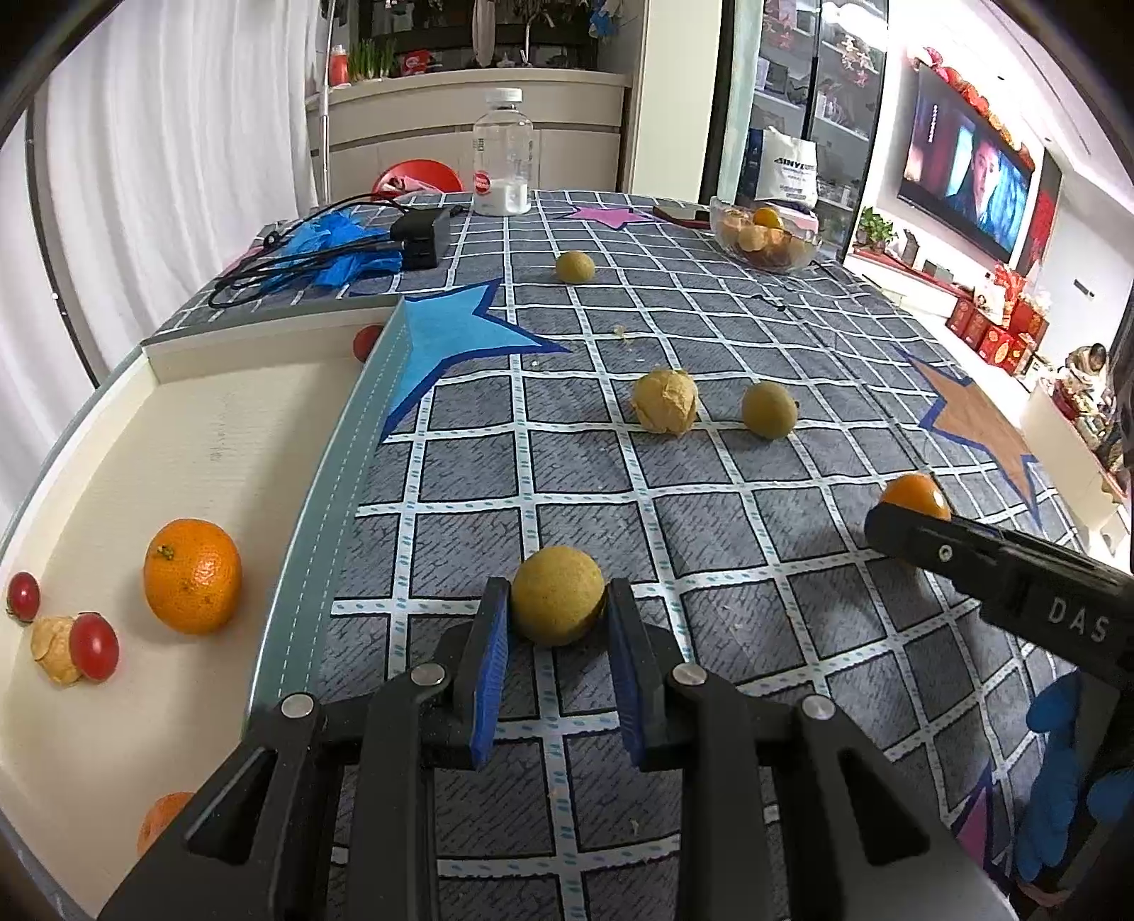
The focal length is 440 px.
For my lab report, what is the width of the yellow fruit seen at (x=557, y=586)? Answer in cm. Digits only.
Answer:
2.4
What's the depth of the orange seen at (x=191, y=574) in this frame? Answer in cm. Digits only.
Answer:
9.3
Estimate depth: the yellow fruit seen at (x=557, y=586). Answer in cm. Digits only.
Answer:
10.8
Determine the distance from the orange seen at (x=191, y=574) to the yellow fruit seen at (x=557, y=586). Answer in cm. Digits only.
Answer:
10.9
